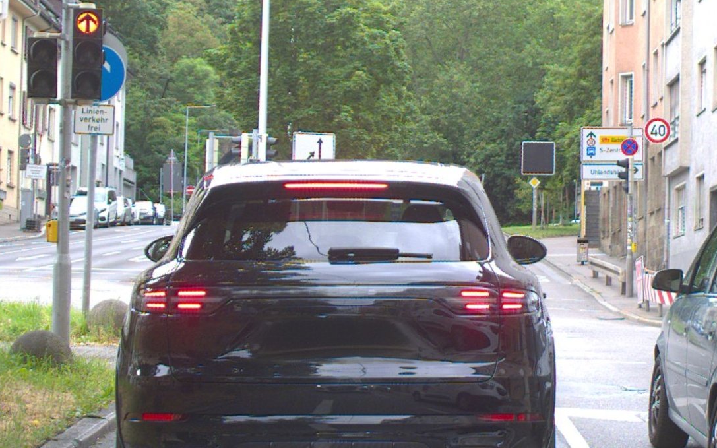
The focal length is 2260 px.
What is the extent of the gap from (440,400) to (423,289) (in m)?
0.47

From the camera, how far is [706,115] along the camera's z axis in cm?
5457

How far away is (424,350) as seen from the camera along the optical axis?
9515 millimetres

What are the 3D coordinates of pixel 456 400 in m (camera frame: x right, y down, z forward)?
(0.41, 0.74, 9.48)

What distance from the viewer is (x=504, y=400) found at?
938 cm

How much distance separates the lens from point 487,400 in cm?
950

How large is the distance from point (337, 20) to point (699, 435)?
2078 inches

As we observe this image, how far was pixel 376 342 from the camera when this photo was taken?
31.3 feet

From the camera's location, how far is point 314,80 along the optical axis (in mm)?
66483

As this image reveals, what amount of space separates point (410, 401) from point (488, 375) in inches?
20.3

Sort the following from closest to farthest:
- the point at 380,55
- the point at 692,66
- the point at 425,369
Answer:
the point at 425,369 → the point at 692,66 → the point at 380,55

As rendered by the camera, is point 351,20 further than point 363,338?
Yes

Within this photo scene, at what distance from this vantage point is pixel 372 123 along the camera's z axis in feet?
258

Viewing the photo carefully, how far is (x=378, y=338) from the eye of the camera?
31.2ft

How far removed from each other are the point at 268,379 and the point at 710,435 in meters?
3.81

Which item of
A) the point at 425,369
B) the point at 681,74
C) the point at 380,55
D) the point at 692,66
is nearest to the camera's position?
the point at 425,369

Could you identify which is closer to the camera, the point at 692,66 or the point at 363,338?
the point at 363,338

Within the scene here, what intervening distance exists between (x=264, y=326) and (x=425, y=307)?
27.0 inches

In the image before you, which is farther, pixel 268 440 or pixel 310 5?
pixel 310 5

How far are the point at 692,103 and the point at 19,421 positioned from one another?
45903mm

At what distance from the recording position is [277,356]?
30.5ft

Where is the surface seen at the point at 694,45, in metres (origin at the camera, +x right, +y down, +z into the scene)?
(8.47, -4.49, 56.82)

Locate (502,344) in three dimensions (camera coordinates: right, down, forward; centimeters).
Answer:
(61, 51, 961)
